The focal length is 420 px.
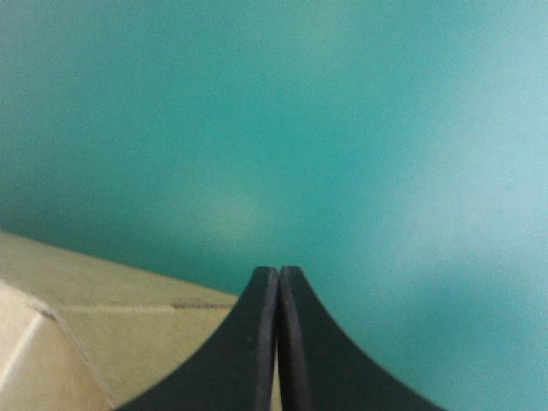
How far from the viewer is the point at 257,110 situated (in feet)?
1.05

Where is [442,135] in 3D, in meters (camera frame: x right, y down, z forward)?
(0.103, -0.030, 0.258)

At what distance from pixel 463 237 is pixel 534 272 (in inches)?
1.51

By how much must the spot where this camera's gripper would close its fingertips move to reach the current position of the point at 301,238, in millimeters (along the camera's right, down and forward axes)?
(18, 4, 167)

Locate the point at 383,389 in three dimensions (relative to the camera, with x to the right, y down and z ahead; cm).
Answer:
(1.7, 3.1, 6.5)

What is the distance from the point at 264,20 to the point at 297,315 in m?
0.28

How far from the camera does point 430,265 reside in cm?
25.1

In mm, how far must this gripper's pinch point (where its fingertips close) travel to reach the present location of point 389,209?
161

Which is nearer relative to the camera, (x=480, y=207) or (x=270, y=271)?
(x=270, y=271)

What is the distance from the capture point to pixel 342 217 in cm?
27.9

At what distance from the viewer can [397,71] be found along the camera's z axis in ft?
0.90

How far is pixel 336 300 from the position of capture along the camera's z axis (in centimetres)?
27.3

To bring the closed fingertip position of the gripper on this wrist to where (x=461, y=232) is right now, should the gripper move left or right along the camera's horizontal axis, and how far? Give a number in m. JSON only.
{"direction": "right", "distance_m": 0.108}

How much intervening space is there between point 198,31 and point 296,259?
0.20m

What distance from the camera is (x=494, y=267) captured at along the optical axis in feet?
0.78

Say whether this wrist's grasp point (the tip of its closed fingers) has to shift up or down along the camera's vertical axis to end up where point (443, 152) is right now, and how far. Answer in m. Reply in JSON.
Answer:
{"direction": "up", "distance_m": 0.052}

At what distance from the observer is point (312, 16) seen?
308 mm

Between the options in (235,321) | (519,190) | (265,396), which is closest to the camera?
(265,396)

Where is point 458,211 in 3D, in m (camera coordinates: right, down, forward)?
(0.108, 0.015, 0.248)

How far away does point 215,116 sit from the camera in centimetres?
33.3

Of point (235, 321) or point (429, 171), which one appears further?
point (429, 171)

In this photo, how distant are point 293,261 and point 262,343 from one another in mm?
211

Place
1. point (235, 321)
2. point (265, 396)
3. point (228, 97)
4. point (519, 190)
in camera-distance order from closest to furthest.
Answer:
point (265, 396), point (235, 321), point (519, 190), point (228, 97)

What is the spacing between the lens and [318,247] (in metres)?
0.28

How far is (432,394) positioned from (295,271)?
0.18 m

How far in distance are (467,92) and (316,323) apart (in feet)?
0.71

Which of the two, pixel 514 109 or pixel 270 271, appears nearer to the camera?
pixel 270 271
